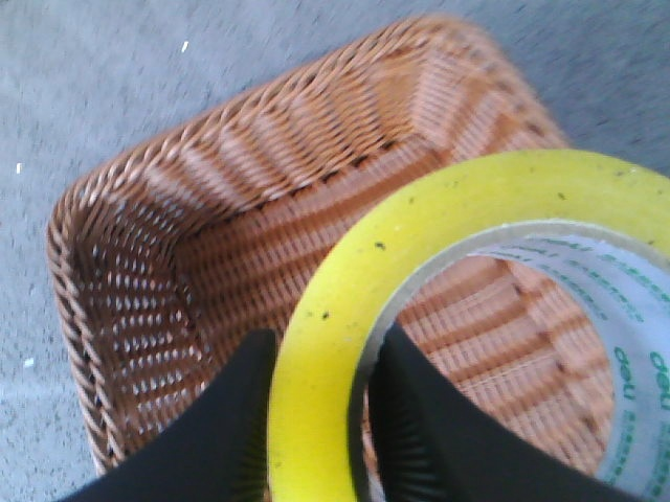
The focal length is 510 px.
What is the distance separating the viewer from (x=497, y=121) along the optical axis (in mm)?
241

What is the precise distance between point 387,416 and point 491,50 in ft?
0.680

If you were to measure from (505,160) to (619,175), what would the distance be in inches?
0.84

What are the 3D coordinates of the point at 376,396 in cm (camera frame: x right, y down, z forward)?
(0.8, 3.3, 10.1)

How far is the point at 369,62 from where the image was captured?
0.840 ft

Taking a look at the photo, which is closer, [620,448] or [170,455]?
[170,455]

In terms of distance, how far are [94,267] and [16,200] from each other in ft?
0.411

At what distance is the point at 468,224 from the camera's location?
9.4cm

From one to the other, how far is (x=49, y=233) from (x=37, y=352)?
0.097 metres

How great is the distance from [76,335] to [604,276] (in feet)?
0.739

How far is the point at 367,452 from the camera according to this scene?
0.171 metres

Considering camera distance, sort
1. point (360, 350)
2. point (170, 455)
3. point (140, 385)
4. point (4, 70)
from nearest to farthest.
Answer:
1. point (170, 455)
2. point (360, 350)
3. point (140, 385)
4. point (4, 70)

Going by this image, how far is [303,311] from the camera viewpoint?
0.093m

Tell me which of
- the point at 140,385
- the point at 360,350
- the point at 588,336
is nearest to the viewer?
the point at 360,350

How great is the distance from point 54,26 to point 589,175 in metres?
0.400

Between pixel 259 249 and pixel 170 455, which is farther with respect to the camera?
pixel 259 249

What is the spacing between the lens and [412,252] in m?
0.093

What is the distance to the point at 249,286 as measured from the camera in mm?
289

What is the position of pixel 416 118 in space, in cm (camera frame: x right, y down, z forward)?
(4.5, -6.1, 28.7)

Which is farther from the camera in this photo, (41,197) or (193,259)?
(41,197)

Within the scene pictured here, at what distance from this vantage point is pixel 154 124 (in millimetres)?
339

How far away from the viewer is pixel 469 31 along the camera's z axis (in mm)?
254

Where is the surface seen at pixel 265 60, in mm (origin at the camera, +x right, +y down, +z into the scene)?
(-46, -110, 336)
